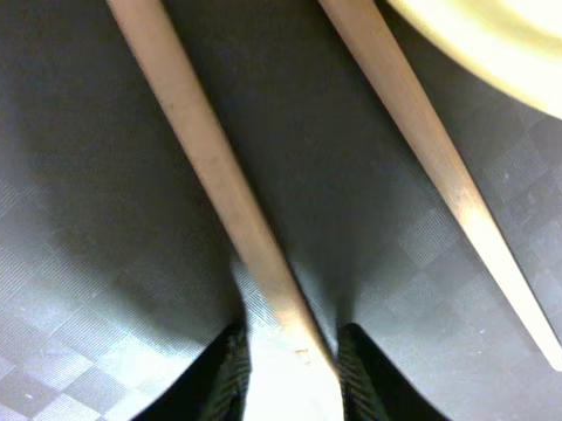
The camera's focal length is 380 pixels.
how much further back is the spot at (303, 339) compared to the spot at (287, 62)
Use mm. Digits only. 25
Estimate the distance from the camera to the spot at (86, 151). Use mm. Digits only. 76
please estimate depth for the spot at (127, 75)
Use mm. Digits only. 71
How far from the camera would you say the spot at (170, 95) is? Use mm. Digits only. 72
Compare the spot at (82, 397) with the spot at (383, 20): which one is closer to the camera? spot at (383, 20)
